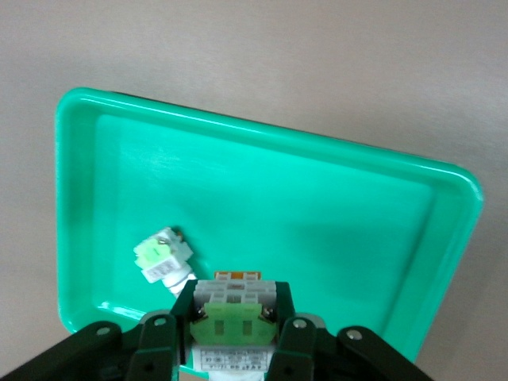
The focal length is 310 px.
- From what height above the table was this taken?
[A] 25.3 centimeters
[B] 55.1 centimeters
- A
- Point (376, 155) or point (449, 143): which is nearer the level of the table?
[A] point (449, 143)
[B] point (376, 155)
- A
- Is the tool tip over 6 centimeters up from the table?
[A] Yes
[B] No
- A
